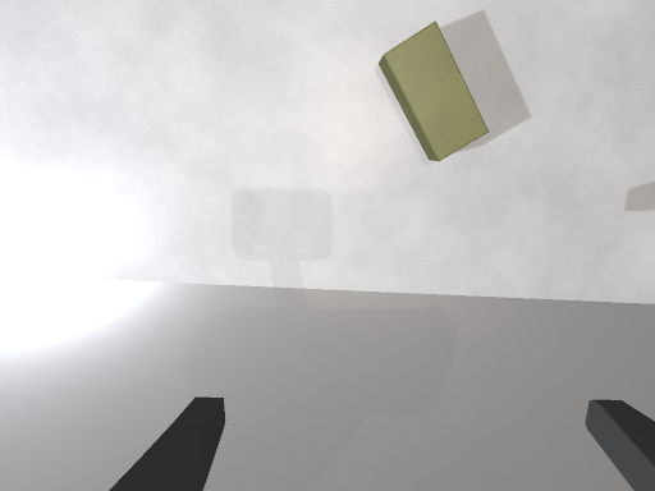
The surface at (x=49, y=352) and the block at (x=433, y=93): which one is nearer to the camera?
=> It looks like the block at (x=433, y=93) is nearer.
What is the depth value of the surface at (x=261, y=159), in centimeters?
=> Depth: 20.9 cm.
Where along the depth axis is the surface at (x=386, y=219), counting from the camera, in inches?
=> Around 8.5 in.
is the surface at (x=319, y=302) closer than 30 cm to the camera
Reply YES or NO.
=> YES
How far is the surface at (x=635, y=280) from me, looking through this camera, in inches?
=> Depth: 8.9 in.
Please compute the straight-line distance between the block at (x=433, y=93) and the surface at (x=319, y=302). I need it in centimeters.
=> Best guess: 13.0 cm.
